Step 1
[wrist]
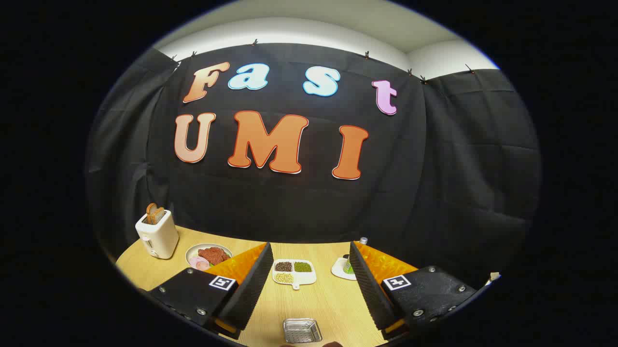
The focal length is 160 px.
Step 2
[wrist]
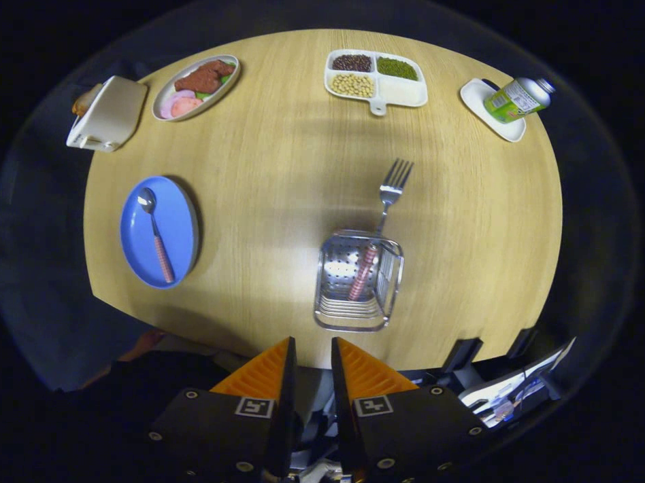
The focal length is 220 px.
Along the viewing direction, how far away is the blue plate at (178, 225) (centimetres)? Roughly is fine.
30
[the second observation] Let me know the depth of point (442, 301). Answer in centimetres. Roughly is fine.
27
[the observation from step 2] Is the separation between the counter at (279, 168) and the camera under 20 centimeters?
no
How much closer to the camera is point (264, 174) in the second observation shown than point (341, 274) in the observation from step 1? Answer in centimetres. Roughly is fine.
18
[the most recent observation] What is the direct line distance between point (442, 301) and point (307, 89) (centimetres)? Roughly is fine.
41
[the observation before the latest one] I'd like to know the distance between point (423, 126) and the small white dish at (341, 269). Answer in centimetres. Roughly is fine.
101
